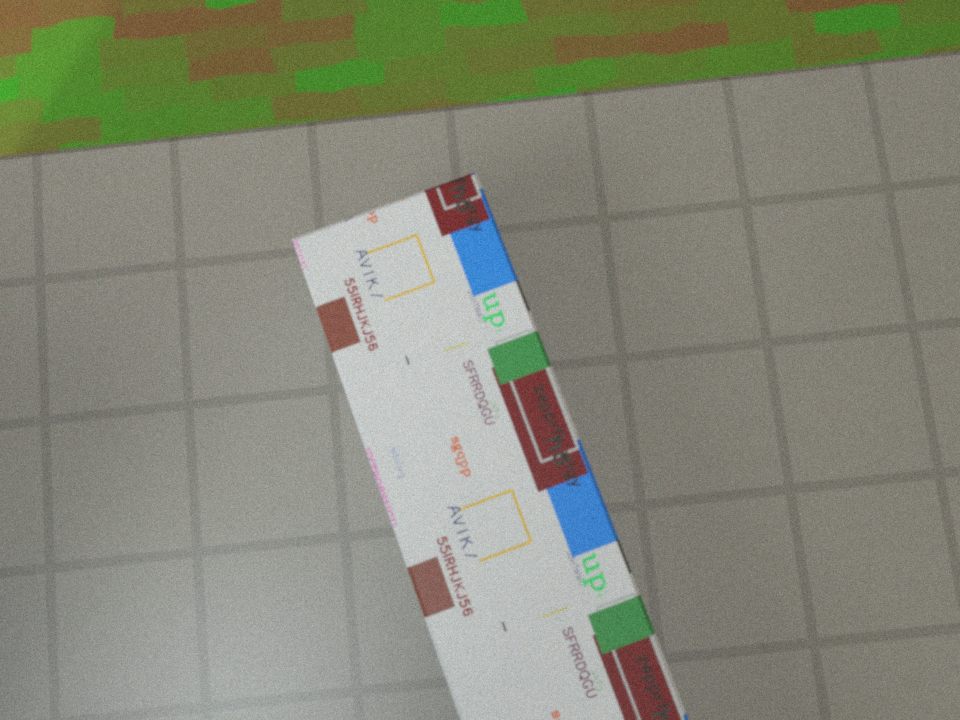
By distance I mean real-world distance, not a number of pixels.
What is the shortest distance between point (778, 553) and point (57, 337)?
19.1cm

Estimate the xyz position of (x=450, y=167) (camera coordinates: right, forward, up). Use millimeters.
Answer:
(-8, 232, 51)

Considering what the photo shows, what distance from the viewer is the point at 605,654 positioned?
0.178 metres

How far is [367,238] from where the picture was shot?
192 mm

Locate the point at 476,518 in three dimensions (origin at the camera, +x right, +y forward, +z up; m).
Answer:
(-0.001, 0.183, -0.033)

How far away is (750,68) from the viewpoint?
1.175m

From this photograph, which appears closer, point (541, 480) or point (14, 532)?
point (541, 480)

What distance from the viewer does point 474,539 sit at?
0.182m

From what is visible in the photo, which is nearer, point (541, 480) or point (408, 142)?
point (541, 480)

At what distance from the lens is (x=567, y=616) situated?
17.9cm

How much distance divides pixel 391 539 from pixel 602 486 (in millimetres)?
54

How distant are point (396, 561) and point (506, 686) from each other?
5.1 centimetres

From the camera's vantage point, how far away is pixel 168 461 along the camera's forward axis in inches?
8.77

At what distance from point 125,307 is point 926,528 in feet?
0.688

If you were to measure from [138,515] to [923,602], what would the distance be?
195 mm

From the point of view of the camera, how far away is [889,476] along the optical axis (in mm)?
218

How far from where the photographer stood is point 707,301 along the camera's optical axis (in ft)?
0.740

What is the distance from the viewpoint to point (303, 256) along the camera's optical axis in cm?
19.1

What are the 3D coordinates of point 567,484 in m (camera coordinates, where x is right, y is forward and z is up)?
(0.018, 0.183, -0.026)

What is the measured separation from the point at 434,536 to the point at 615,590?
39 mm
